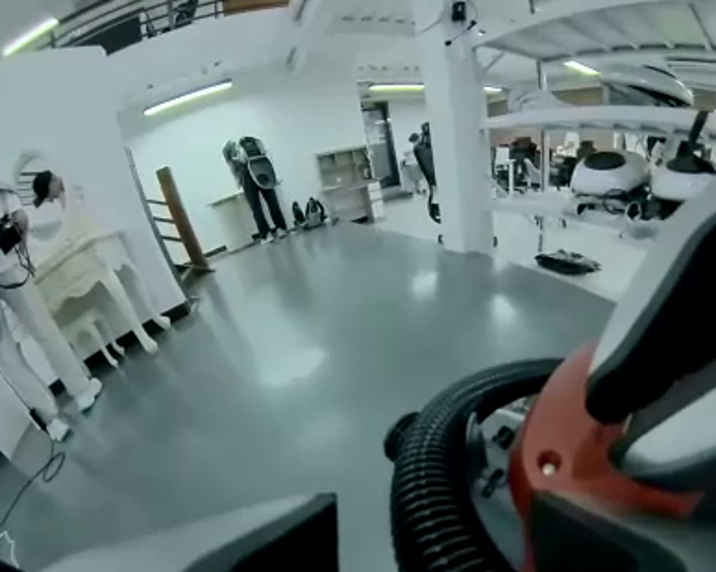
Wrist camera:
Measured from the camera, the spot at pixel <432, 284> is 142 centimeters away.
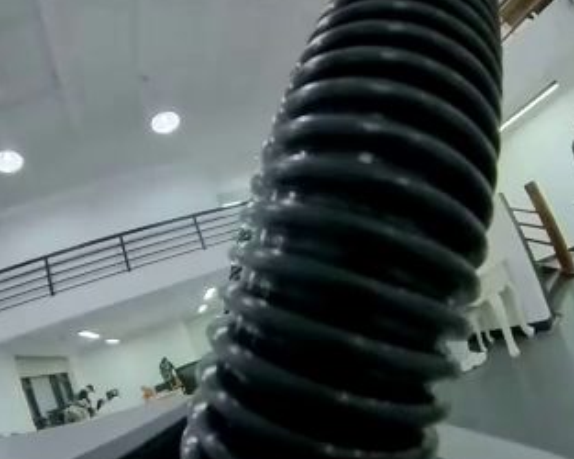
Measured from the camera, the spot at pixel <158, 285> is 495 centimeters away.
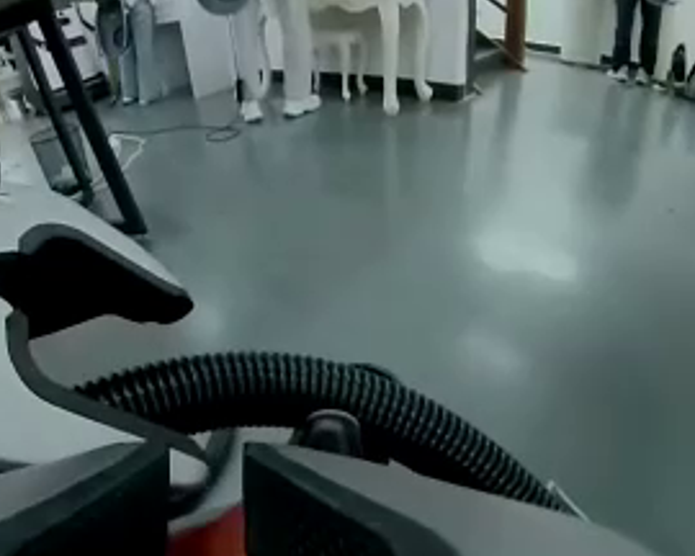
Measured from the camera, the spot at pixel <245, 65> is 196 centimeters away.
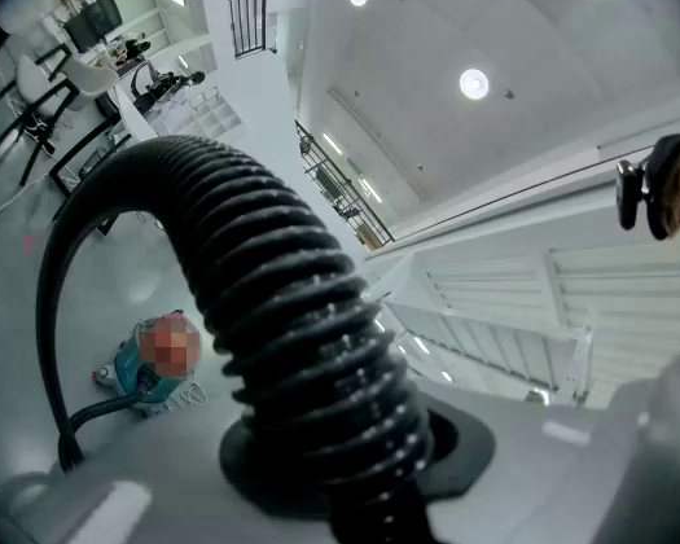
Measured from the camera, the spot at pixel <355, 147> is 742 centimeters away.
